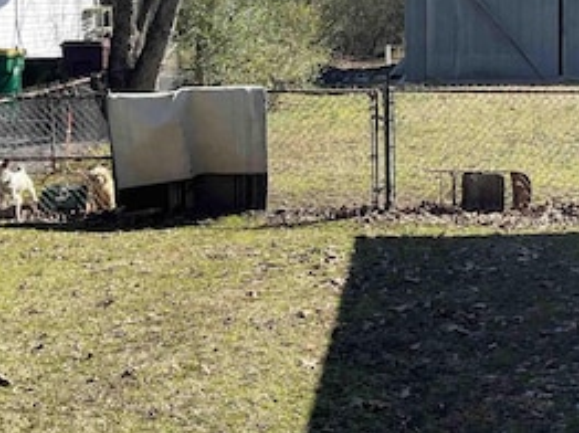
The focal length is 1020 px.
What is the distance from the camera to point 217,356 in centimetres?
533

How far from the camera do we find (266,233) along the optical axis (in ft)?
27.1

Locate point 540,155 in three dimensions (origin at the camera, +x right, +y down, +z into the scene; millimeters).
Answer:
(2944, -704, 11703)

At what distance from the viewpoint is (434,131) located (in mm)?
14197

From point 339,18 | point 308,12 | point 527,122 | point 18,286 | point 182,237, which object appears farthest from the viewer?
point 339,18

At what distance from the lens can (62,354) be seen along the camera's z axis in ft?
18.1

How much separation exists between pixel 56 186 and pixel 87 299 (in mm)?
3266

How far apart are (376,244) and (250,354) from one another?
2461mm

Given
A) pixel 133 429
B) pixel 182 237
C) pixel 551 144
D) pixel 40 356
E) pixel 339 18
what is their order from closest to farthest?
pixel 133 429 → pixel 40 356 → pixel 182 237 → pixel 551 144 → pixel 339 18

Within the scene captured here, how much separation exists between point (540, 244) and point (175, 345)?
120 inches

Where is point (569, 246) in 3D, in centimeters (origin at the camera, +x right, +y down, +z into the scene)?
(203, 22, 725)

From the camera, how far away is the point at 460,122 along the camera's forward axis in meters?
15.0

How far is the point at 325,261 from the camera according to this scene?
7163 millimetres

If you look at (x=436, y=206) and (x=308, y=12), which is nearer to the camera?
(x=436, y=206)

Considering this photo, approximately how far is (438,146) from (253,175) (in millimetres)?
4308

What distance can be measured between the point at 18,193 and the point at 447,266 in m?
4.02

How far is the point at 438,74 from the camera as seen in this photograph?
23994 mm

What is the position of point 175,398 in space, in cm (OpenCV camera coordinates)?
(-50, 81, 478)

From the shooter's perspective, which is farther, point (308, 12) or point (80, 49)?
point (308, 12)

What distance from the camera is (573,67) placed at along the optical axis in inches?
926

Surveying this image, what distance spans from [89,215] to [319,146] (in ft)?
14.1

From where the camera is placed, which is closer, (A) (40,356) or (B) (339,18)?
(A) (40,356)

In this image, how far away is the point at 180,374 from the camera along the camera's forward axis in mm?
5095
